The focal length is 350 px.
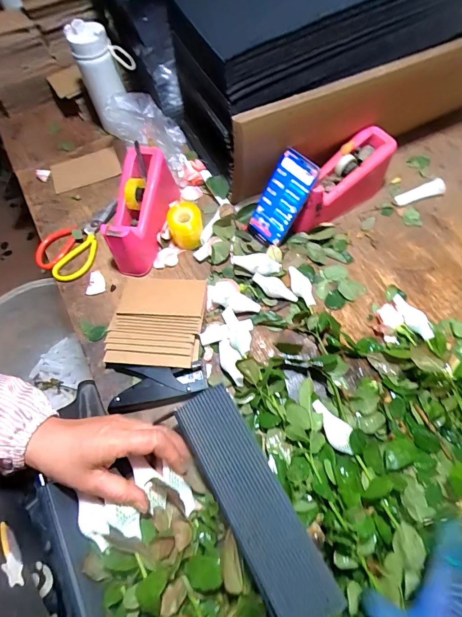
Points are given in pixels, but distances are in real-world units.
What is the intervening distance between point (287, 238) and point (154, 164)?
27.6 centimetres

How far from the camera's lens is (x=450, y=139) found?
0.762 meters

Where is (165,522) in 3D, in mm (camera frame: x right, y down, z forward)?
(-66, 216, 355)

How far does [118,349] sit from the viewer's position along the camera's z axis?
573mm

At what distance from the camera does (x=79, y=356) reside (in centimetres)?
139.1

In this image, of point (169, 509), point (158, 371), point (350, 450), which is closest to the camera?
point (169, 509)

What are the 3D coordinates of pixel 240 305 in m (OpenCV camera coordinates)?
(0.016, -0.006, 0.588)

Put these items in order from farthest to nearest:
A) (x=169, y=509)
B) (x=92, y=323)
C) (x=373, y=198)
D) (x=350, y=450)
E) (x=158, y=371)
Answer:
(x=373, y=198) > (x=92, y=323) > (x=158, y=371) > (x=350, y=450) > (x=169, y=509)

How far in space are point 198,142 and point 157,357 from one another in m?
0.515

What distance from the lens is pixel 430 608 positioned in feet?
1.034

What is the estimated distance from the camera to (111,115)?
72.8cm

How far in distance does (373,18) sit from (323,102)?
0.616ft

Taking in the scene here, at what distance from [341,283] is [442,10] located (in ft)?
1.706

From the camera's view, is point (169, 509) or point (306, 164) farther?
point (306, 164)

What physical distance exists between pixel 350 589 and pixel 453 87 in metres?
0.849

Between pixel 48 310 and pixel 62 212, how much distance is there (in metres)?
0.559

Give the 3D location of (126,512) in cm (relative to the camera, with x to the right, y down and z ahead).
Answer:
(-10.9, 21.2, 36.8)

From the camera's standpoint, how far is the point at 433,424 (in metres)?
0.506

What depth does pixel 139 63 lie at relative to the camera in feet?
2.278

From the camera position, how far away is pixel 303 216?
61.5 centimetres

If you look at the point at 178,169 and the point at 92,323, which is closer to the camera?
the point at 92,323

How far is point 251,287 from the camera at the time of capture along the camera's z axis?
61.5cm
